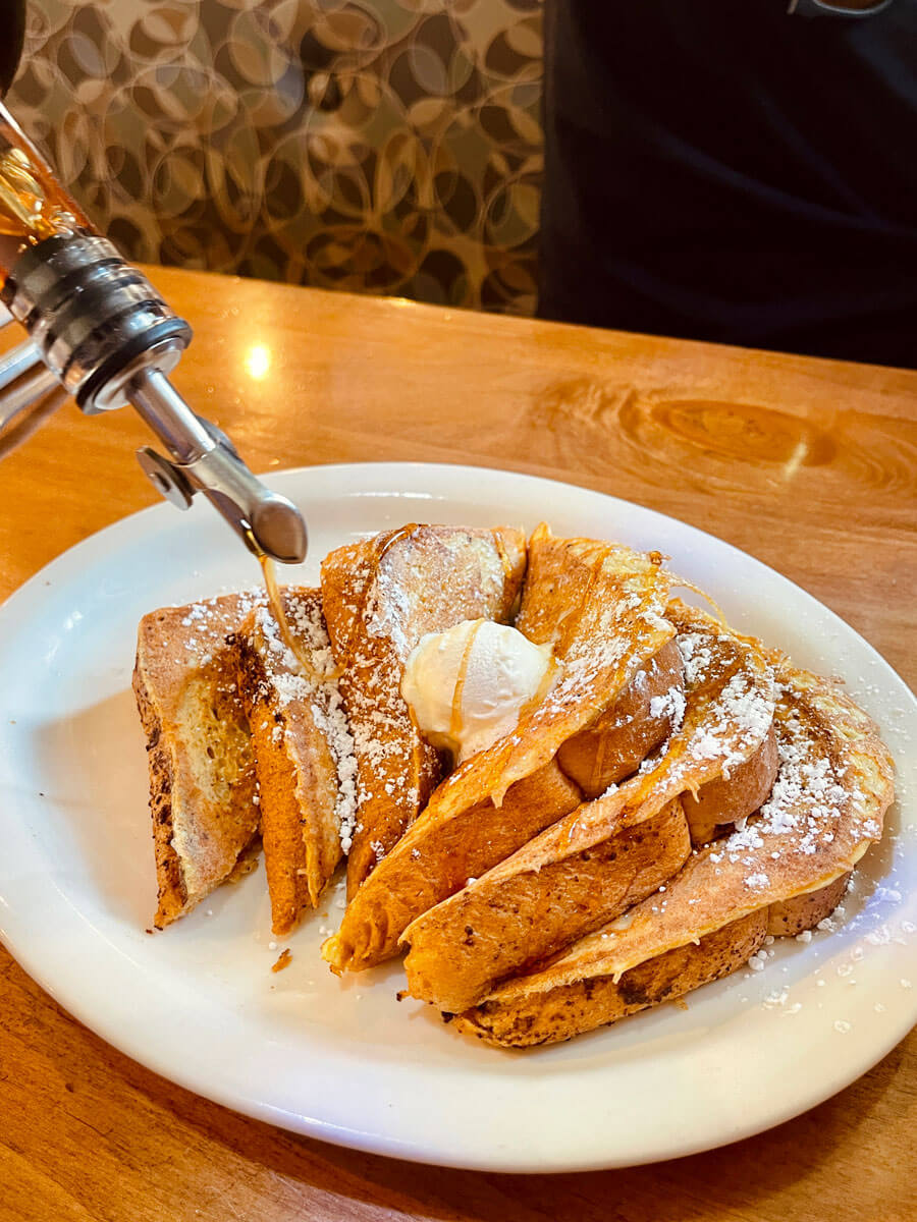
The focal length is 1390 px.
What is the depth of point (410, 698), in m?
0.410
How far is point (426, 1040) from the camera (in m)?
0.363
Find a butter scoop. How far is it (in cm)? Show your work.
Pixel: (472, 683)
Edge pixels: (416, 719), (549, 646)
Span in pixels = sqrt((549 - 416)^2 + (719 - 646)^2) = 152 px
Actual span: about 4.4 cm
Depth = focal length * actual span / span in pixels = 1390 * 4.4 / 152 = 40.2 cm
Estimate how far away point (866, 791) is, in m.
0.390
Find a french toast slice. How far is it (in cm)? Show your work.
Pixel: (539, 790)
Edge pixels: (363, 966), (660, 560)
Span in pixels = sqrt((660 - 363)^2 + (966 - 560)^2) = 503 px
Actual span: about 13.8 cm
Depth = focal length * actual span / span in pixels = 1390 * 13.8 / 503 = 38.1 cm
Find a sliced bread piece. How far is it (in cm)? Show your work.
Pixel: (298, 753)
Edge pixels: (287, 589), (294, 924)
Span in pixels = sqrt((294 - 287)^2 + (924 - 589)^2) = 335 px
Actual span: about 10.0 cm
Depth = focal length * actual span / span in pixels = 1390 * 10.0 / 335 = 41.5 cm
